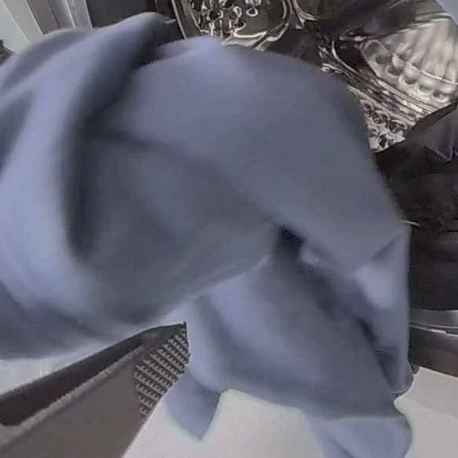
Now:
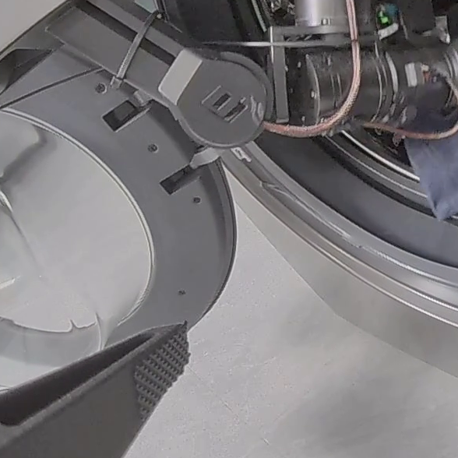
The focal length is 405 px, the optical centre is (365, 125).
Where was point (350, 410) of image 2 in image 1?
[306, 436]
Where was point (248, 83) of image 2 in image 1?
moved
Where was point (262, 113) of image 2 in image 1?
moved
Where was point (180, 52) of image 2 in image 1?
moved
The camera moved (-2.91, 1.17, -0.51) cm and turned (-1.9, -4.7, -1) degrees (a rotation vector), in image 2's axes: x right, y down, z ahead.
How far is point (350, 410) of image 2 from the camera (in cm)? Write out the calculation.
Same point in image 1: (306, 436)
Lens distortion: too large to triangulate
Estimated depth ~ 51.9 cm
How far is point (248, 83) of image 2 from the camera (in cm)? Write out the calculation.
Same point in image 1: it moved, so can't triangulate
Estimated depth ~ 21.8 cm
